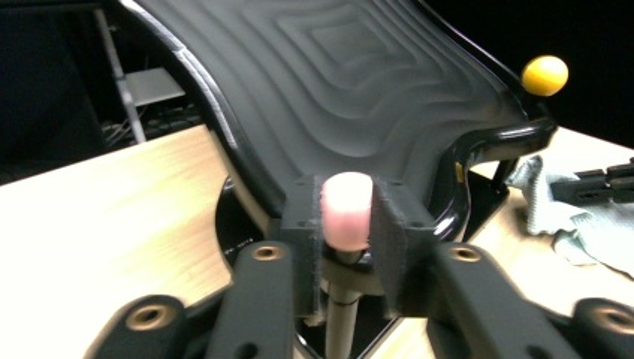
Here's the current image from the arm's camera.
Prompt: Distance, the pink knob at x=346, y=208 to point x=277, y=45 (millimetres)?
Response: around 138 millimetres

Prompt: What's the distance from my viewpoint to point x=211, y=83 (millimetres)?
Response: around 155 millimetres

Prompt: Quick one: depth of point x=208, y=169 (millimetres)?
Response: around 380 millimetres

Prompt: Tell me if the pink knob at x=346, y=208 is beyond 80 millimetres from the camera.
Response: yep

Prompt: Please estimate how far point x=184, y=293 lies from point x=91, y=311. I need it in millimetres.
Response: around 64 millimetres

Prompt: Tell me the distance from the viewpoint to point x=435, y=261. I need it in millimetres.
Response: around 72 millimetres

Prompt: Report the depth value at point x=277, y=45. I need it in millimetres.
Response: around 204 millimetres

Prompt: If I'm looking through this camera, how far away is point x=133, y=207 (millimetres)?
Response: around 324 millimetres

